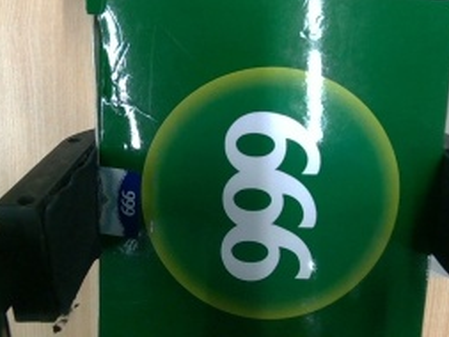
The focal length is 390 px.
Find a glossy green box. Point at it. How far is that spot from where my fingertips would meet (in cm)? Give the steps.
Where the fingertips would meet: at (255, 146), depth ≈ 11.2 cm
Glossy green box: at (275, 169), depth ≈ 8.0 cm
Ahead = object depth - fingertip depth = 8.0 - 11.2 = -3.2 cm
Right of the fingertips ≈ 0.2 cm
Down from the fingertips ≈ 0.3 cm
Distance = √(ahead² + right² + down²) = √((-3.2)² + 0.2² + 0.3²) = 3.2 cm
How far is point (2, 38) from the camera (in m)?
0.234
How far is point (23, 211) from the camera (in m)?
0.062
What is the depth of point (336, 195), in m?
0.081
